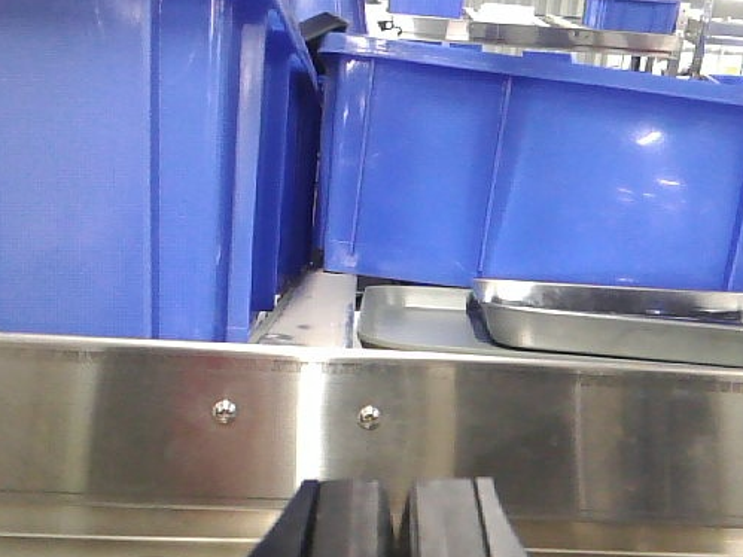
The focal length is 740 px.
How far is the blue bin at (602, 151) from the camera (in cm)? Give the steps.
True span ≈ 15.5 cm
Edges: (588, 282), (612, 70)
Span in pixels = sqrt((612 - 588)^2 + (282 - 70)^2) = 213 px
Depth = focal length * true span / span in pixels = 740 * 15.5 / 213 = 53.8 cm
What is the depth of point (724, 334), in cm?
41.4
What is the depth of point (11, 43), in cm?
28.2
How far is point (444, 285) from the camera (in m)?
0.57
